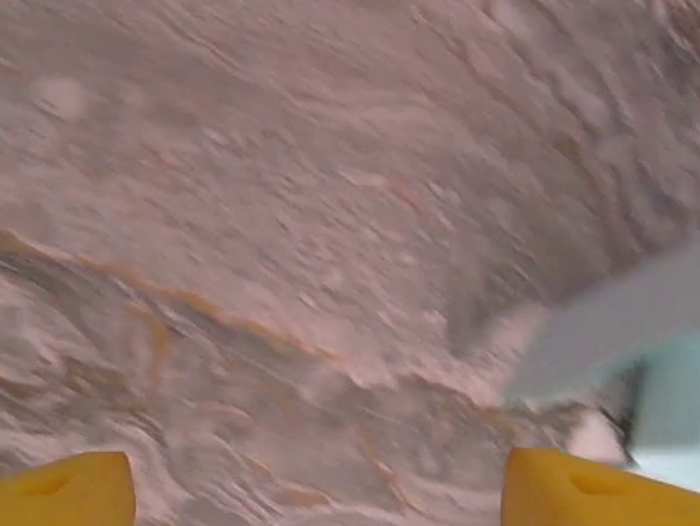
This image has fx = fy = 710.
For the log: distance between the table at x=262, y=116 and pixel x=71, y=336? Approx. 74 mm.
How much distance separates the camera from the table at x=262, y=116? Approx. 187 mm.
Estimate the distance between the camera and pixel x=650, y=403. Approx. 229 mm.
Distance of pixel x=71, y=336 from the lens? Approx. 164 mm.
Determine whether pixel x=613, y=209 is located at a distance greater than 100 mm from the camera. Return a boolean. True
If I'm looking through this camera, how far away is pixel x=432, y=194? Approx. 206 mm.
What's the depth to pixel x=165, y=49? Approx. 178 mm.
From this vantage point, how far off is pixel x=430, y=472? Approx. 198 mm.
